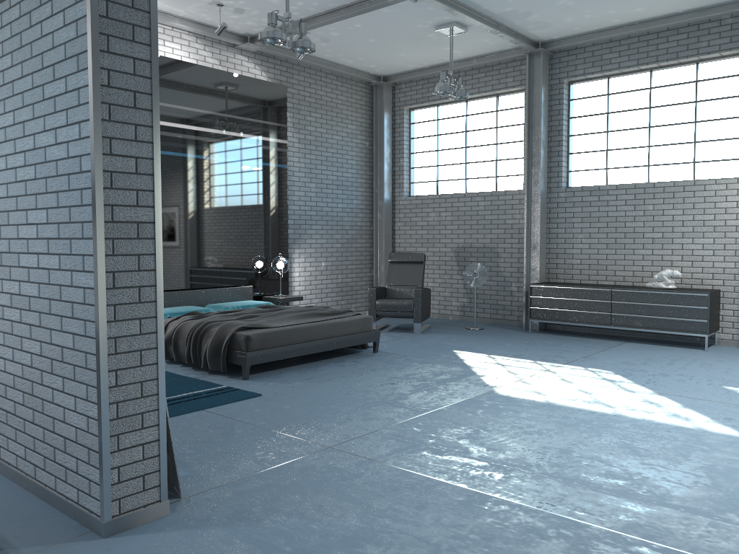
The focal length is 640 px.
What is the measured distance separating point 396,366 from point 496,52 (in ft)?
17.1

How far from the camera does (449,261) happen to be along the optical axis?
33.7ft

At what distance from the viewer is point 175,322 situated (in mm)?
6696

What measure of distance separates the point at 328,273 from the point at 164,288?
3014 millimetres

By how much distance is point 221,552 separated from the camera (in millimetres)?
2657

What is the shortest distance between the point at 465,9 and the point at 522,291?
4.04m

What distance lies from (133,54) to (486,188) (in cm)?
774

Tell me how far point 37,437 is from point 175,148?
5.28 meters

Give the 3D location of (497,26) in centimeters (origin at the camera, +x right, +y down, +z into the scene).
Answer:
(161, -315, 804)

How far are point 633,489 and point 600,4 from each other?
19.8 ft

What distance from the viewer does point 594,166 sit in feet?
29.1

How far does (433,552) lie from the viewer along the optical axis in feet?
8.70

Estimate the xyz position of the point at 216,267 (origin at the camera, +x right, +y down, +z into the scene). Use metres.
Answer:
(-2.00, -0.12, 8.40)

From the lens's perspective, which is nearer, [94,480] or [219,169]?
[94,480]

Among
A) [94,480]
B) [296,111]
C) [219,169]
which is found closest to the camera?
[94,480]

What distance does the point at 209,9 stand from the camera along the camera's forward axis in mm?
7520

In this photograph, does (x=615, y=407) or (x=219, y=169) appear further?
(x=219, y=169)

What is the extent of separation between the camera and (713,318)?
7.48m

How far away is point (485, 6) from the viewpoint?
24.4 feet

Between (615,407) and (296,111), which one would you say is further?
(296,111)

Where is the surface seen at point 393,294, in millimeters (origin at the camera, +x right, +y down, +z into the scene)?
(353, 258, 9349)

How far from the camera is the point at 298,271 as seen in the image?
31.8 ft

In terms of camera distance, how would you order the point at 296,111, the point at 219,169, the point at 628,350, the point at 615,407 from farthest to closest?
the point at 296,111
the point at 219,169
the point at 628,350
the point at 615,407
